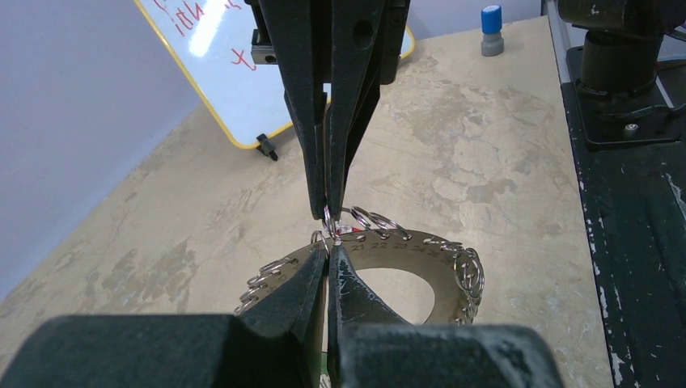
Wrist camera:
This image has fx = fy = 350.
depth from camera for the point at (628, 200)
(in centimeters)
The camera is 28.2 centimeters from the point at (628, 200).

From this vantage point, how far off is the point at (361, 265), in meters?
Its depth is about 0.173 meters.

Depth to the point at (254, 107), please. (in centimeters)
Estimated at 49.9 centimeters.

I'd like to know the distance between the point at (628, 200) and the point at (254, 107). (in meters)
Estimated: 0.445 meters.

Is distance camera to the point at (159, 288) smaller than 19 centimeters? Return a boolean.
false

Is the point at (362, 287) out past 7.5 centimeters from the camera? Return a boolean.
true

